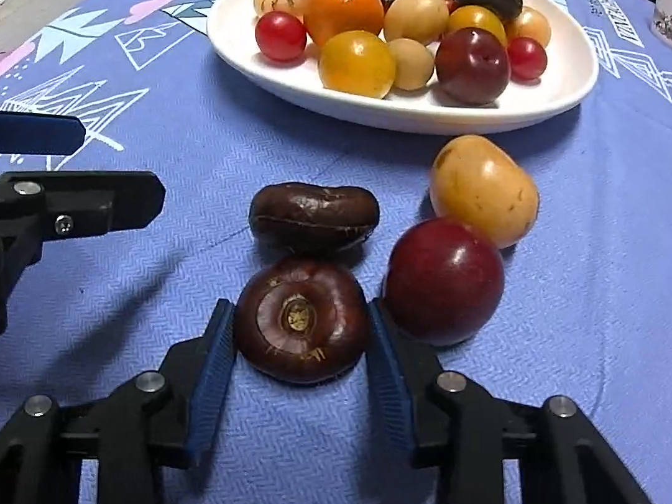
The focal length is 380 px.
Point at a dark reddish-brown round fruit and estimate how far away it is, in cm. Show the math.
Location: (303, 324)
Opposite edges: (291, 383), (313, 260)
Apparent size = √((313 - 291)² + (383 - 260)²) = 125 px
True size ≈ 3.9 cm
Depth = focal length × true size / apparent size = 380 × 3.9 / 125 = 11.9 cm
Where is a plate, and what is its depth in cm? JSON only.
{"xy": [572, 71], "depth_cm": 17.6}
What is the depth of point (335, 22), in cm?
19.2
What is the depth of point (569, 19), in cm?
19.6
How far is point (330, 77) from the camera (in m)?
0.167
